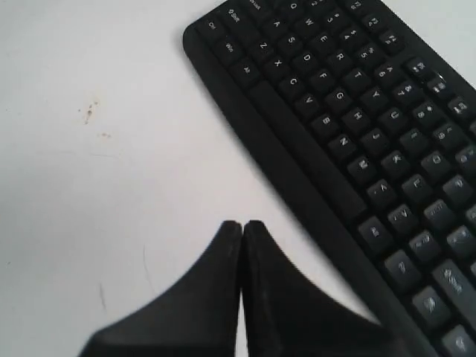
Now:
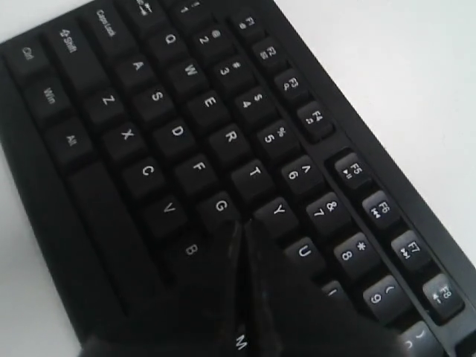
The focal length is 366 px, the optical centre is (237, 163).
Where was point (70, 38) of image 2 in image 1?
[234, 13]
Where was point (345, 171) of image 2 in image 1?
[414, 68]
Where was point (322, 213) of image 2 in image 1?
[402, 92]
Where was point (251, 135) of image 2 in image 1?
[352, 54]
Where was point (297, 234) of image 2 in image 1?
[388, 106]
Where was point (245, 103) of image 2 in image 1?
[346, 36]
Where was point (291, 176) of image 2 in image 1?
[380, 75]
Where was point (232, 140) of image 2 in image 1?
[341, 59]
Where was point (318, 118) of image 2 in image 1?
[393, 39]
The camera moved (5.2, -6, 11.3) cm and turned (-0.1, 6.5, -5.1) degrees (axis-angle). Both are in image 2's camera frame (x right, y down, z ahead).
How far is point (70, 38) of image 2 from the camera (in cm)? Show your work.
In image 1: (234, 13)
Lens distortion: small
Without the rotation = (234, 13) rotated by (0.1, -6.5, 5.1) degrees = (206, 10)
Disparity in x = 206 - 70 = 136 px
Pixels from centre = 206 - 237 = -31 px
Depth = (focal length * move right - pixels from centre * move ahead) / disparity = (366 * 5.2 - (-31) * 11.3) / 136 = (1903.2 - (-350.3)) / 136 = 2253.5 / 136 = 16.6 cm
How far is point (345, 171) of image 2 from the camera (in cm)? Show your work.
In image 1: (414, 68)
Lens distortion: small
Without the rotation = (414, 68) rotated by (0.1, -6.5, 5.1) degrees = (373, 85)
Disparity in y = 85 - 171 = -86 px
Pixels from centre = 85 - 163 = -78 px
Depth = (focal length * move down - pixels from centre * move ahead) / disparity = (366 * (-6) - (-78) * 11.3) / (-86) = (-2196 - (-881.4)) / (-86) = -1314.6 / (-86) = 15.3 cm
